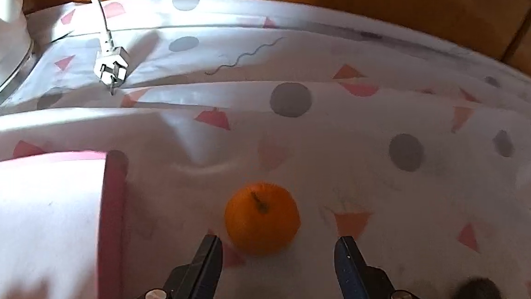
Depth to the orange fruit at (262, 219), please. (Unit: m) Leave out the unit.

0.135

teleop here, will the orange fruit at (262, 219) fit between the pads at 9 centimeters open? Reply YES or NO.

YES

